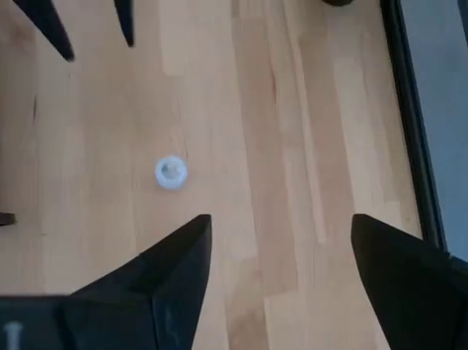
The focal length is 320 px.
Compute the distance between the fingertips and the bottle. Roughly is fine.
290 millimetres
